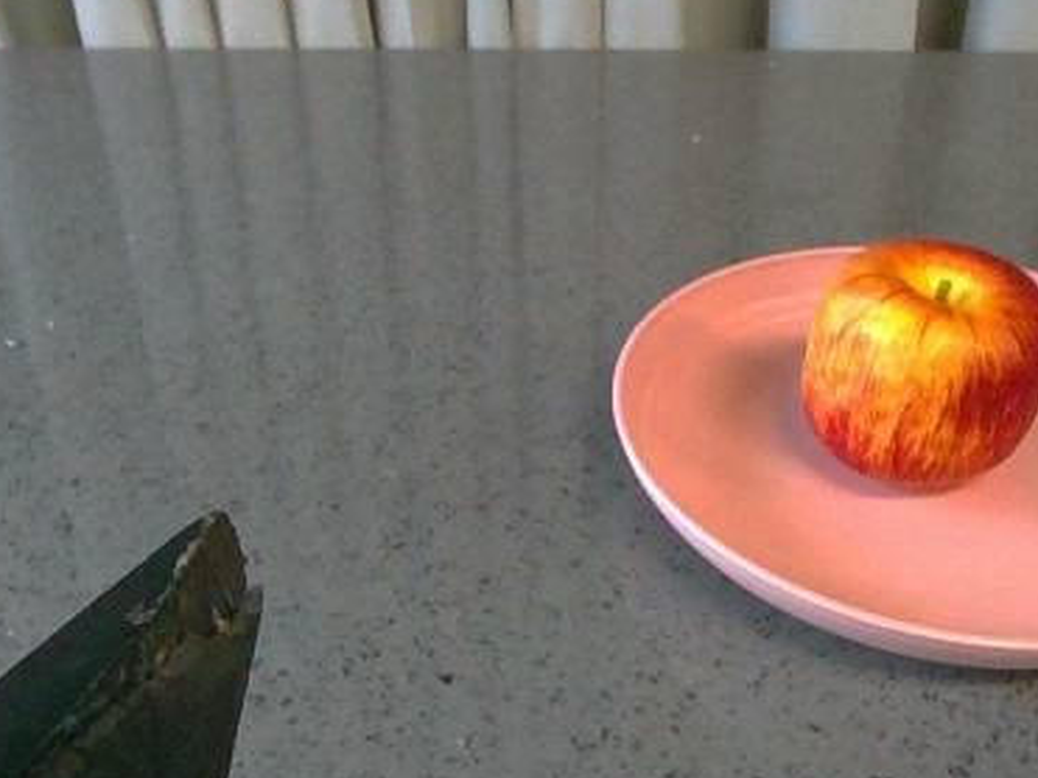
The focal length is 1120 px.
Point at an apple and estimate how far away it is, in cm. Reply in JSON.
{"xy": [935, 331], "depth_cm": 30.0}
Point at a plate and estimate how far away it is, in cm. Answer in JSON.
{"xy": [1033, 563], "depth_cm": 30.9}
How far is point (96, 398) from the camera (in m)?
0.384
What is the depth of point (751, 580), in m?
0.276
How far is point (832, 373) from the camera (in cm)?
31.8
